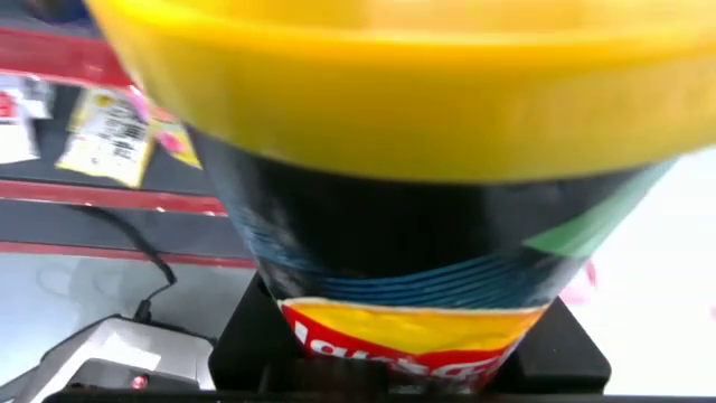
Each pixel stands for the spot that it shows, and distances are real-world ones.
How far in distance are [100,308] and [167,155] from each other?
63.4 centimetres

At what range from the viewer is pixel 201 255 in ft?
3.36

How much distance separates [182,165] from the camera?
682 millimetres

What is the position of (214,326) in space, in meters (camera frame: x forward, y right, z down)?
(1.087, -0.421, 0.367)

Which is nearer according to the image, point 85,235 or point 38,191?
point 38,191

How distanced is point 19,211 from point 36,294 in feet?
0.76

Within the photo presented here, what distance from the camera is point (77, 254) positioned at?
1.00 m

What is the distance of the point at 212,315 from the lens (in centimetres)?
109.0

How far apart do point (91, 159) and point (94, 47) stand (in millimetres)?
438

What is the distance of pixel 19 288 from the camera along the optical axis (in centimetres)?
100.3

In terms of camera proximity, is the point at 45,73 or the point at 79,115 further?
the point at 79,115

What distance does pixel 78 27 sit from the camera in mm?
280

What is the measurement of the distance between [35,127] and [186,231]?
441 mm

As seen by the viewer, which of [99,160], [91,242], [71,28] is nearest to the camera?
[71,28]

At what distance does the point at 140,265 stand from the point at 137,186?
509mm

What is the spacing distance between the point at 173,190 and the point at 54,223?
56.9cm

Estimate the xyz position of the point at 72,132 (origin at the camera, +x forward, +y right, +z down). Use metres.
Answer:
(0.664, -0.514, -0.125)

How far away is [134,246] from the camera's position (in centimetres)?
99.4

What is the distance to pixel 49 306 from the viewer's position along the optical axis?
100.9 centimetres

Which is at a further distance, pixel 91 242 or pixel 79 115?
pixel 91 242

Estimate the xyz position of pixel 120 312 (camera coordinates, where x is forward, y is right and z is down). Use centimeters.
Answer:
(103.5, -66.5, 31.1)

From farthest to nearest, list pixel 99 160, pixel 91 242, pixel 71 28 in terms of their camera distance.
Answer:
1. pixel 91 242
2. pixel 99 160
3. pixel 71 28

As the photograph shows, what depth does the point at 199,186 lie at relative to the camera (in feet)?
2.22
